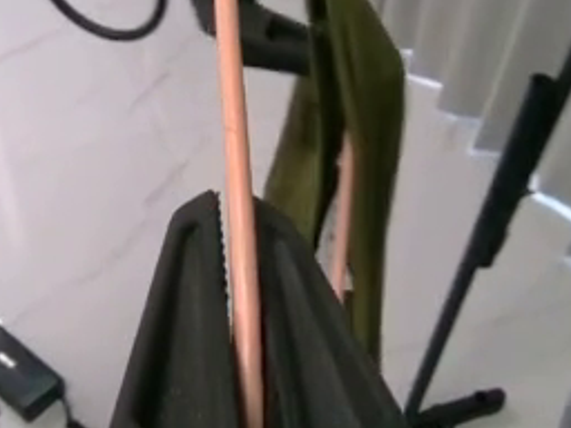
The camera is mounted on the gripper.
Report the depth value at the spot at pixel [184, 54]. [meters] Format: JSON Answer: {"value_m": 2.19}
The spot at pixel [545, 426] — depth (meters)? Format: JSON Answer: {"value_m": 1.38}
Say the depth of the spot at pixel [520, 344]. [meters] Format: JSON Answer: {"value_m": 1.52}
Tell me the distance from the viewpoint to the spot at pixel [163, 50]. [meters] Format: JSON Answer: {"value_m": 2.19}
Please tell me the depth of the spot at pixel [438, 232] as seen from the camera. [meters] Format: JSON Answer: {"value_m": 1.72}
